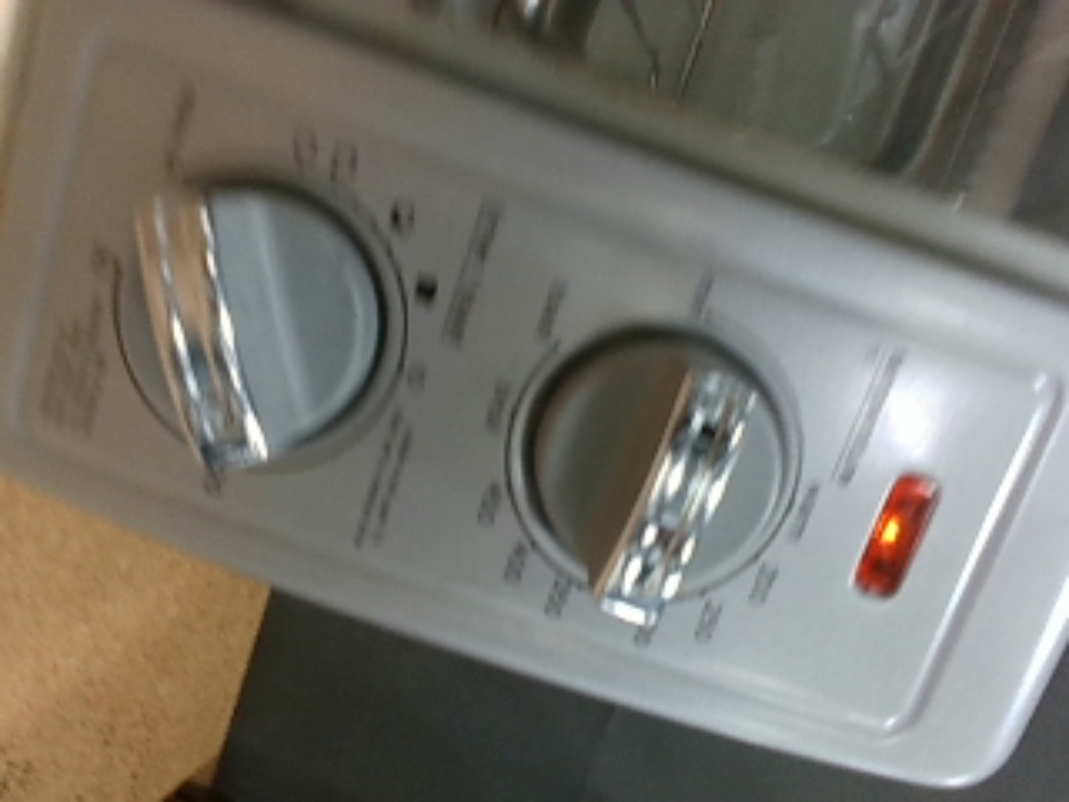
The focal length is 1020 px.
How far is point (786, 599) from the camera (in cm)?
15.6
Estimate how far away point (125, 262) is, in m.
0.149
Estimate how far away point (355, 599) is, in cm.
15.7
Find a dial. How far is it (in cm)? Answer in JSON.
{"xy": [663, 456], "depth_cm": 12.8}
